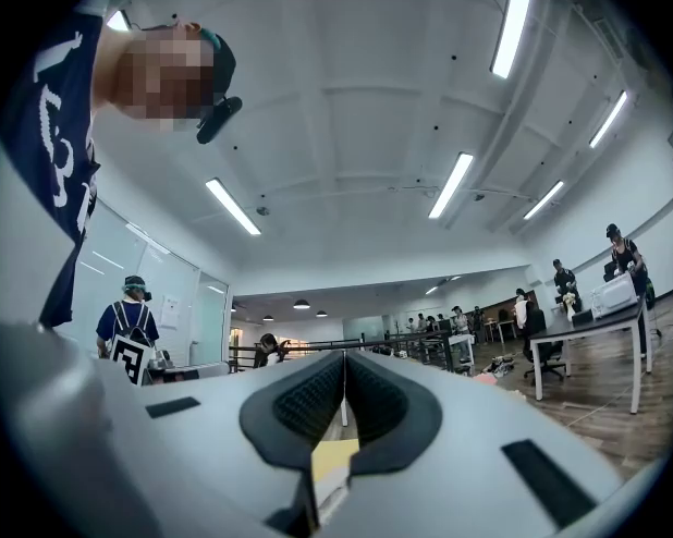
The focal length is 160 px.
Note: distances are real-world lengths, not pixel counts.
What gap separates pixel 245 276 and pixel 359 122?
4.128 metres

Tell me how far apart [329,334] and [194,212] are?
5059mm

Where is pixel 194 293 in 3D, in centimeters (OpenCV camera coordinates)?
(-272.5, 46.2, 261.1)

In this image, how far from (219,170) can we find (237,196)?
0.673 m

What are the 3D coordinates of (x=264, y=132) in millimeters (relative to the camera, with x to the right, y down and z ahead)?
(-1143, -2118, 2029)

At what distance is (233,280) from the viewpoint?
3.877 meters

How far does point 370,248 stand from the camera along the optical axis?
3988mm

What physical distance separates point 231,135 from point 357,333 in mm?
5748

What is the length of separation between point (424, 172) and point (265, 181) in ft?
10.146

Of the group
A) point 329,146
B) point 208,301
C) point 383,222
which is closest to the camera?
point 329,146

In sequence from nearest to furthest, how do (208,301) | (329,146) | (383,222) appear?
1. (329,146)
2. (208,301)
3. (383,222)

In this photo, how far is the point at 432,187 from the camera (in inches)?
86.20

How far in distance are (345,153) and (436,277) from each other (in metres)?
3.262

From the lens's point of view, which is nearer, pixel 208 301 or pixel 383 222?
pixel 208 301

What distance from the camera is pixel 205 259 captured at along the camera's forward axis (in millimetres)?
3123

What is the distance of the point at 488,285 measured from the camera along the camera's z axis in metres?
5.075

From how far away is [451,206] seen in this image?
3365 millimetres

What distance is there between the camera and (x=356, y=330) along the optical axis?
5.138 metres

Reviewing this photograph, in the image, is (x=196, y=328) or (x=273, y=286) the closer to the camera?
(x=196, y=328)

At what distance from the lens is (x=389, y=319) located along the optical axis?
5241 mm

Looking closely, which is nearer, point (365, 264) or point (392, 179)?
point (392, 179)

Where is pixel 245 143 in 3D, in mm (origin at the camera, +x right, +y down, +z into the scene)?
(-1496, -2041, 2126)

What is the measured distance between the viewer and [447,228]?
3821 mm
